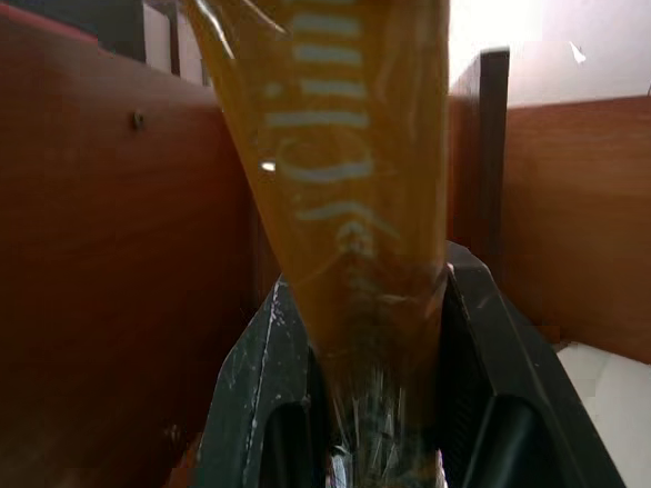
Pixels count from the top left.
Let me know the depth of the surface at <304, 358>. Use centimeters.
Somewhere near 6.3 centimeters.
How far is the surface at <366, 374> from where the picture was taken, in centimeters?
Its depth is about 6.5 centimeters.
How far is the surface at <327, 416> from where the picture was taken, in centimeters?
About 6.6 centimeters from the camera.
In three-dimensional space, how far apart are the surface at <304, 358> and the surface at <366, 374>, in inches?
Around 0.4 inches, point to point.
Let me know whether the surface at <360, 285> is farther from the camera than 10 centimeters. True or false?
false
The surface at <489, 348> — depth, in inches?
Approximately 2.4 inches.
